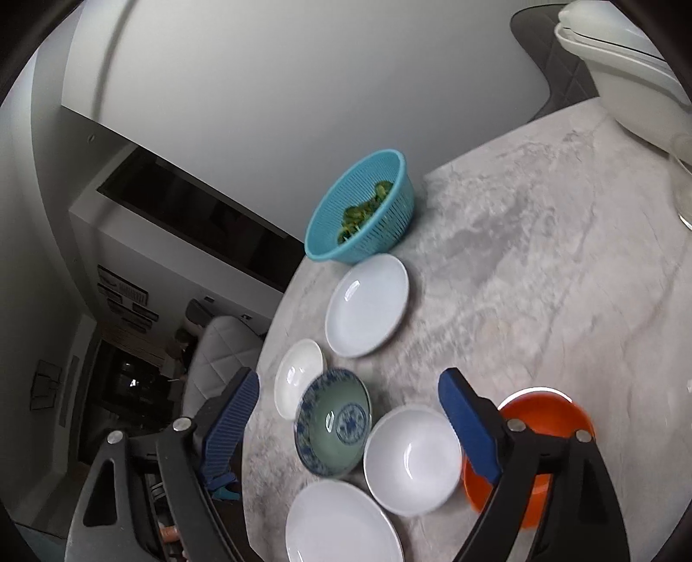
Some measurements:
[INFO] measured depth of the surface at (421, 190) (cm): 46.2
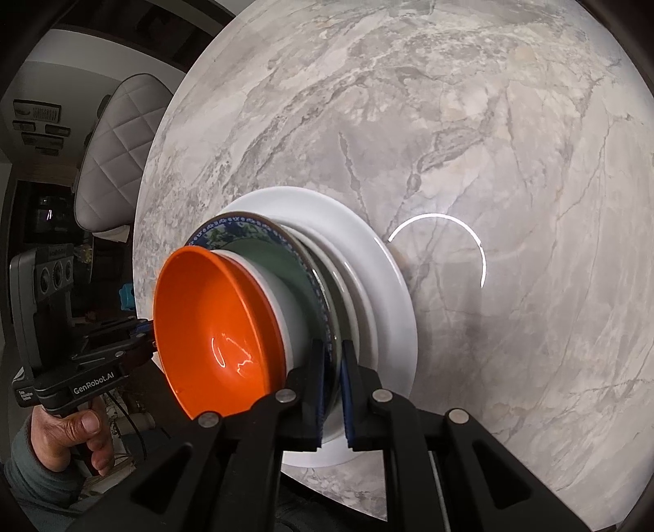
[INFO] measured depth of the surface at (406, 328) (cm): 13.2
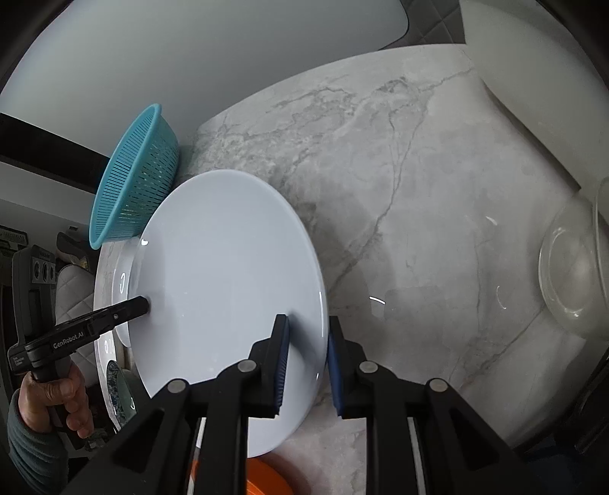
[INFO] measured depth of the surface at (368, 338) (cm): 14.5
